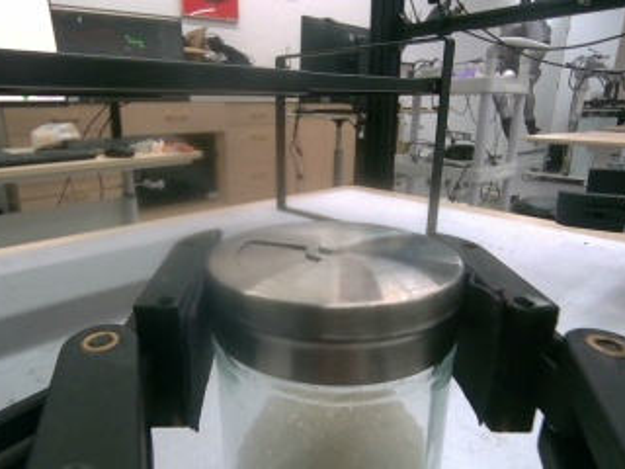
Out of the jar at pixel x=334, y=323 and the surface at x=208, y=32, closest to the camera is the jar at pixel x=334, y=323.
The camera sees the surface at x=155, y=239 at a depth of 40.2 cm.
The surface at x=262, y=313 appears at a camera distance of 7.3 cm.
